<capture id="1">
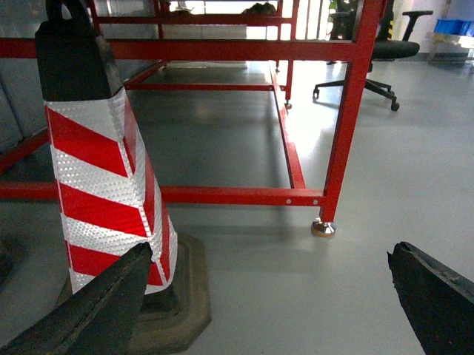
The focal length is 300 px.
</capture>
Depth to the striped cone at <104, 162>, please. approximately 51.8 cm
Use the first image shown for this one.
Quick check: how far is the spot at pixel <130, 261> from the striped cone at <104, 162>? approximately 48.0 cm
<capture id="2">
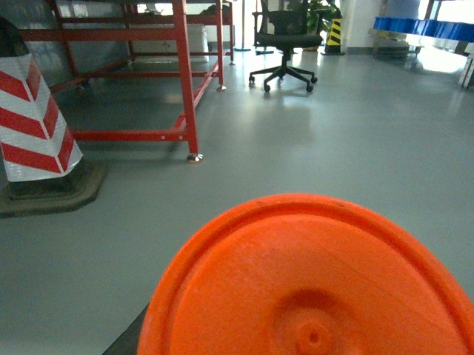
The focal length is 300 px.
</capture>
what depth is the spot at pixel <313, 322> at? approximately 8.6 cm
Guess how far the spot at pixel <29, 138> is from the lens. approximately 105.1 cm
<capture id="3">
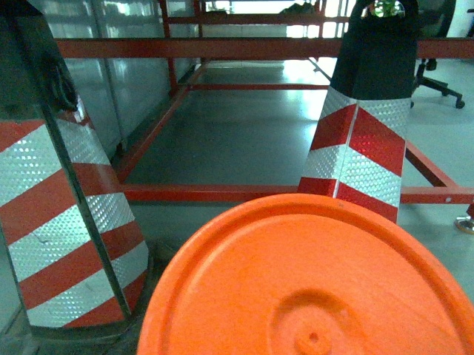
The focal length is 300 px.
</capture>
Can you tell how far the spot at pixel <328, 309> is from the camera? approximately 12.3 cm
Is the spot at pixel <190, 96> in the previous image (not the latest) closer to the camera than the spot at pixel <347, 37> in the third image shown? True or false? false
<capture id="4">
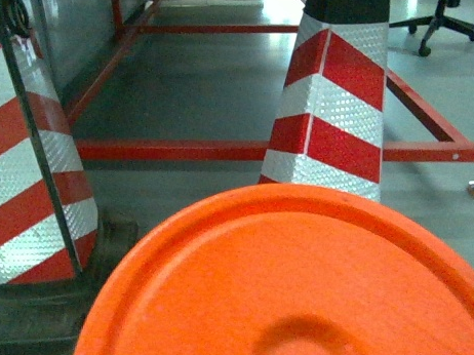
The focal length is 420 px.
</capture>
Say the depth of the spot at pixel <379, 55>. approximately 64.4 cm
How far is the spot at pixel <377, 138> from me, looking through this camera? approximately 70.6 cm
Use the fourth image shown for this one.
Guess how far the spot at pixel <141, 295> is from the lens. approximately 8.0 cm
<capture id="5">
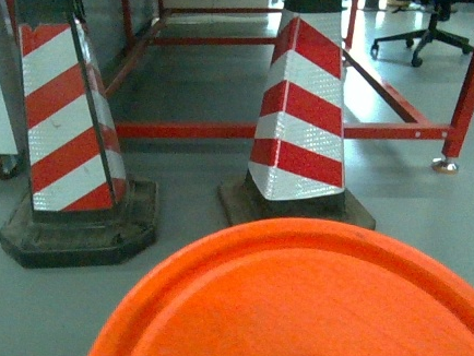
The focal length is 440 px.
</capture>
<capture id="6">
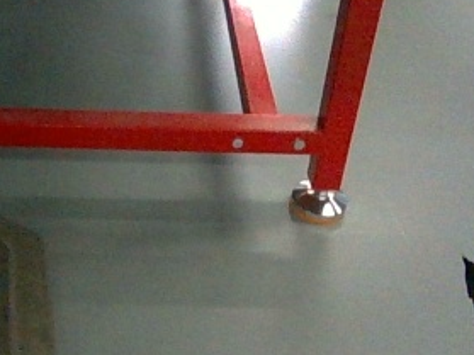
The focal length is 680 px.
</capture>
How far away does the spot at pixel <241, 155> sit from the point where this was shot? approximately 112.5 cm
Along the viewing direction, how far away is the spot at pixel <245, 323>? approximately 85.3 cm
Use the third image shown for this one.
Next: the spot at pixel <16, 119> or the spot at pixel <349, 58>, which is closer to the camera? the spot at pixel <16, 119>
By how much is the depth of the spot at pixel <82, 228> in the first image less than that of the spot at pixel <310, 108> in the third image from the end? 10.0 cm
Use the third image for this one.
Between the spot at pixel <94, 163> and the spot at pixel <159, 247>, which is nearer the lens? the spot at pixel <94, 163>
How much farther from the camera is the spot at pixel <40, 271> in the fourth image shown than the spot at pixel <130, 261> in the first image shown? 60.6 cm
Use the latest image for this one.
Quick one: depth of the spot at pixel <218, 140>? approximately 91.9 cm
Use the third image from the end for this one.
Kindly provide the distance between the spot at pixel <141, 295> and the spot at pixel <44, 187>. approximately 62.5 cm
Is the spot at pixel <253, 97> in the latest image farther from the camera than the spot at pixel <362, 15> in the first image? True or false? true
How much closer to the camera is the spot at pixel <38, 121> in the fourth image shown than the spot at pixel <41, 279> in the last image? 22.2 cm
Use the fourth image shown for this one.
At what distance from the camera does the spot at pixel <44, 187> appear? approximately 63.6 cm
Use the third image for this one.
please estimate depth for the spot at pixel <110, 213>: approximately 56.1 cm
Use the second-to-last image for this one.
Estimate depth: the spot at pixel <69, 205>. approximately 99.5 cm
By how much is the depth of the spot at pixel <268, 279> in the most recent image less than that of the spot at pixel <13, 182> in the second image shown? 18.9 cm
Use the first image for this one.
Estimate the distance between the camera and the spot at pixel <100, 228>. approximately 56.8 cm
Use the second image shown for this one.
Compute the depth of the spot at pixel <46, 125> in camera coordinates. approximately 105.6 cm
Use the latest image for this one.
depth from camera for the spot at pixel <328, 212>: approximately 101.0 cm
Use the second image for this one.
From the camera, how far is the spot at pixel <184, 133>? approximately 138.4 cm
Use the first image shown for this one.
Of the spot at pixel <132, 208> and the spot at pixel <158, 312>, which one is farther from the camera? the spot at pixel <158, 312>
